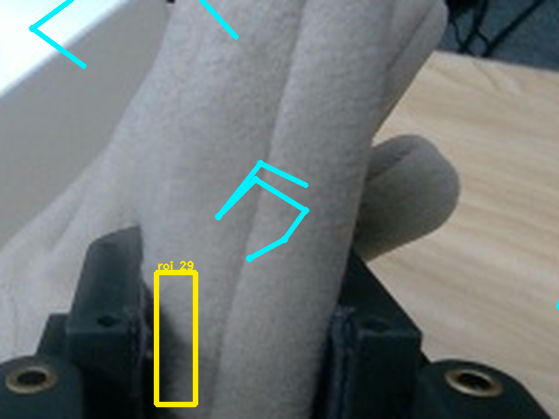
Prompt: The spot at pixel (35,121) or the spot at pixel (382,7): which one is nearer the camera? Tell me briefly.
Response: That would be the spot at pixel (382,7).

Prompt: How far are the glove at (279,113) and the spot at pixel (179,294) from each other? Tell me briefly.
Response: Straight line: 26 millimeters.

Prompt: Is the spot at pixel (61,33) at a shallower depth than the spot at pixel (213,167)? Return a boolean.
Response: false

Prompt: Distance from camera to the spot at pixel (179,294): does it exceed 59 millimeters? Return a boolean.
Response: true

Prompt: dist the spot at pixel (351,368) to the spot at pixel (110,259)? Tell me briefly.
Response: Looks like 37 millimeters.

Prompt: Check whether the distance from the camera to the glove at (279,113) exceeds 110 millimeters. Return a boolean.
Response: false

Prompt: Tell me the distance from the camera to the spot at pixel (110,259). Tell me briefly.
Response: I'd say 89 millimeters.

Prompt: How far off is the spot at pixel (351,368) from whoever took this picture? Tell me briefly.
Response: Roughly 77 millimeters from the viewpoint.

